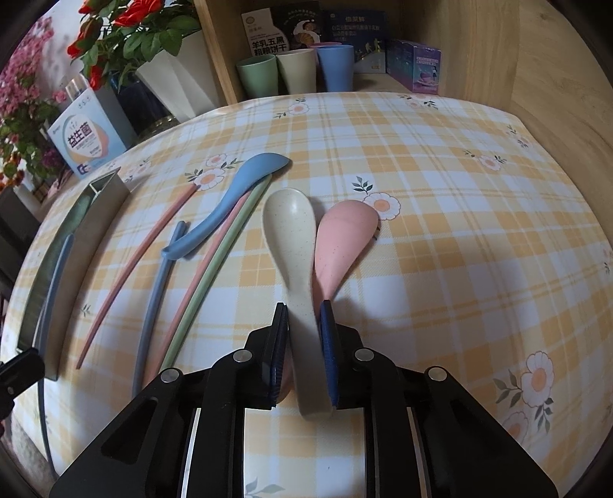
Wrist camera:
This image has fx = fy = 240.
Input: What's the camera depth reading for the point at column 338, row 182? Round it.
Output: ~8 inches
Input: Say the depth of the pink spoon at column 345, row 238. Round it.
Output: ~6 inches
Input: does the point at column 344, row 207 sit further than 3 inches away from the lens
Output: yes
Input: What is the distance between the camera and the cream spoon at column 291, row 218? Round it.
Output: ~6 inches
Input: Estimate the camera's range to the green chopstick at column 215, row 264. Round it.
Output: ~6 inches
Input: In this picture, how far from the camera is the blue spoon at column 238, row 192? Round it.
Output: ~8 inches
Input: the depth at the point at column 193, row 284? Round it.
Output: ~6 inches
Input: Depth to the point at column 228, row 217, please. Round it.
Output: ~7 inches
